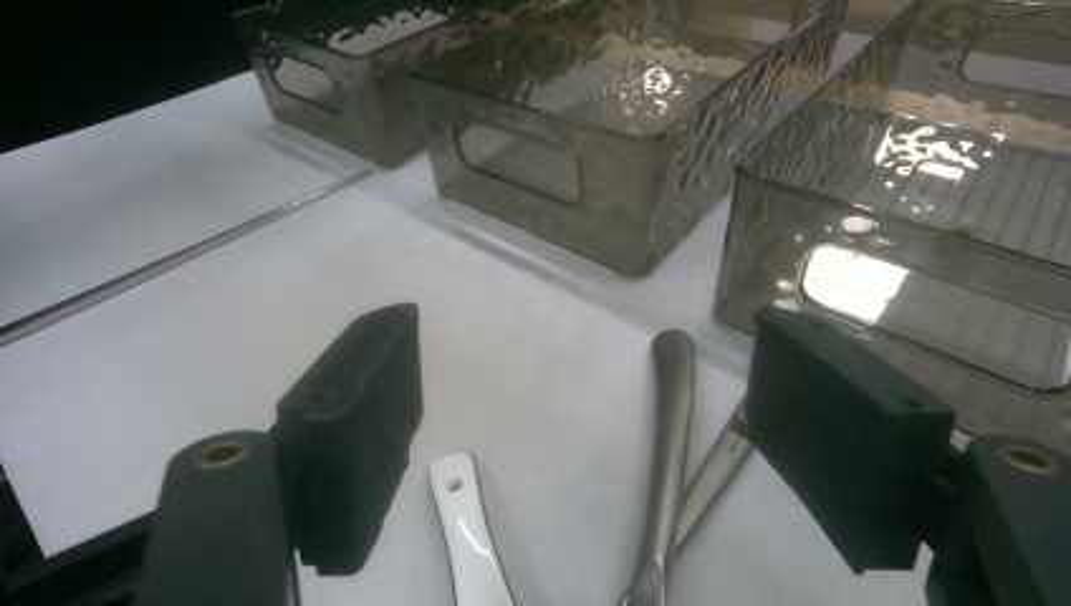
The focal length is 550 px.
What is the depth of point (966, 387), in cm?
18.9
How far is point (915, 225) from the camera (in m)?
0.17
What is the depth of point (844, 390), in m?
0.07
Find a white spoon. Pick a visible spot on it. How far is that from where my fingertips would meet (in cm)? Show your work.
Where the fingertips would meet: pixel (578, 335), depth ≈ 11.2 cm
White spoon: pixel (466, 536), depth ≈ 18.1 cm
Forward = object depth − fingertip depth = 18.1 − 11.2 = 6.9 cm
Right of the fingertips ≈ -3.1 cm
Down from the fingertips ≈ 7.1 cm
Total distance = √(forward² + right² + down²) = √(6.9² + (-3.1)² + 7.1²) = 10.4 cm
